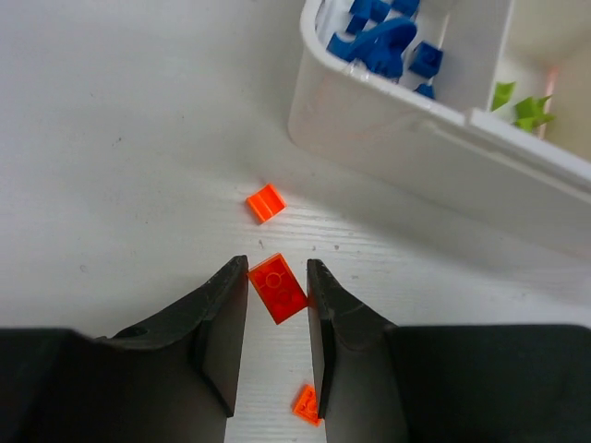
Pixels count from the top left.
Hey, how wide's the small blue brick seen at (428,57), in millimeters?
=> 18 mm
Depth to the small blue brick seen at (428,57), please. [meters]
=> 0.221 m
